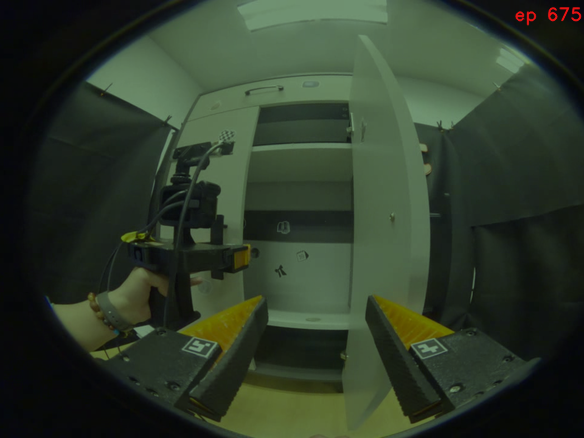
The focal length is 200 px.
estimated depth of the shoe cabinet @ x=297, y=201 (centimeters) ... 69.9
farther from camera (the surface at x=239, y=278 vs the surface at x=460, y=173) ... surface at x=460, y=173
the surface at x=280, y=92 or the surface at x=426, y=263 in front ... surface at x=426, y=263
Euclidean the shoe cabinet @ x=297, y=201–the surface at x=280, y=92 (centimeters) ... 42.7
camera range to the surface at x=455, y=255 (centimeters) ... 72.9
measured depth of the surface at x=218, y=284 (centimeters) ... 39.8
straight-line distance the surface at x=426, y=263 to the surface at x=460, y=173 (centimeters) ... 116.9
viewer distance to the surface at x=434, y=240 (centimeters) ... 78.0
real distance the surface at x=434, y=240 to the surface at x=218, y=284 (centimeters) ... 96.3
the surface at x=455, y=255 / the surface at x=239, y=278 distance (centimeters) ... 102.0
